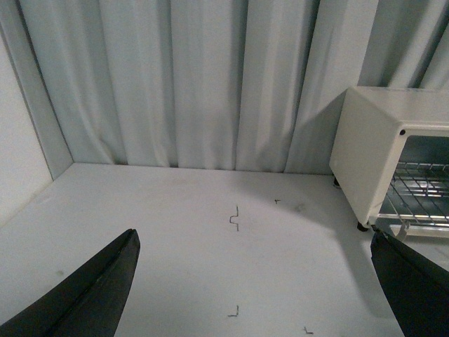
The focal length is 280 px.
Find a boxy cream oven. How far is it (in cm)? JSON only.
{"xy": [390, 156], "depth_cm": 38.3}
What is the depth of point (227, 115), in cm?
56.3
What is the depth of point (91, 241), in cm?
44.0
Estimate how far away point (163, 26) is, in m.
0.482
